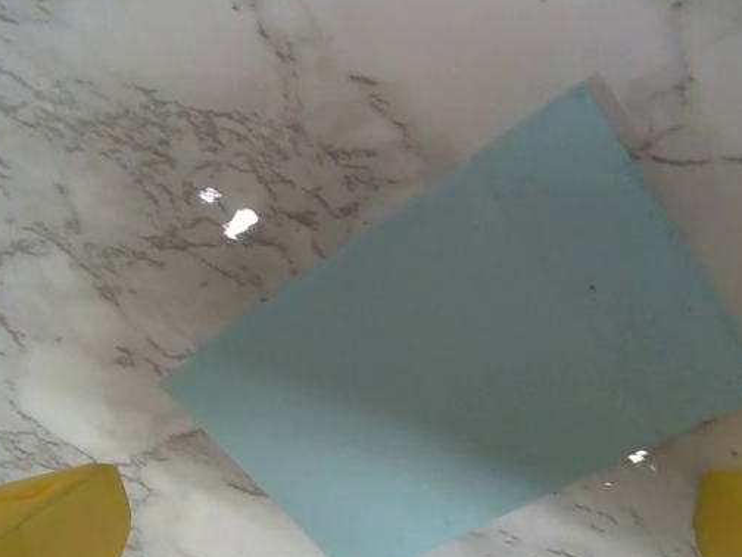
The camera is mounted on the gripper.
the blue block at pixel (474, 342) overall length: 8.0 centimetres
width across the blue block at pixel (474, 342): 5.2 centimetres
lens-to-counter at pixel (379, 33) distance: 7.8 centimetres
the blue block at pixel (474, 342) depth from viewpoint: 8.6 centimetres
